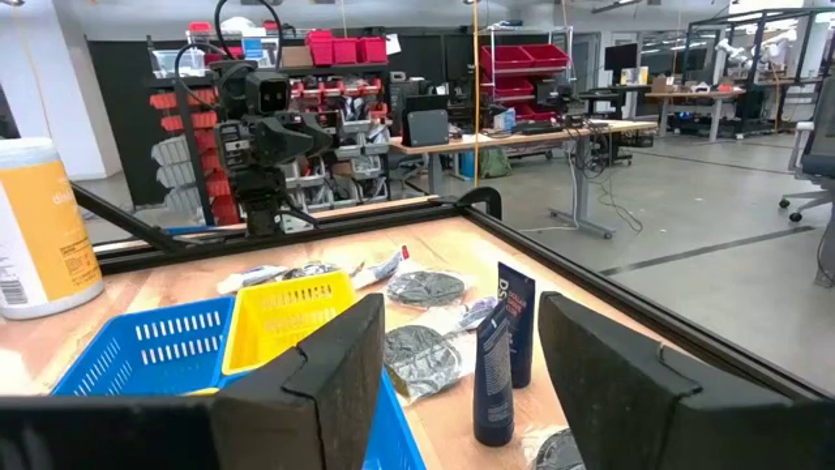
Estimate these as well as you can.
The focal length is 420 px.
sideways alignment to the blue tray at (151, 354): left by 11 inches
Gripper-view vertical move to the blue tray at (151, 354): down
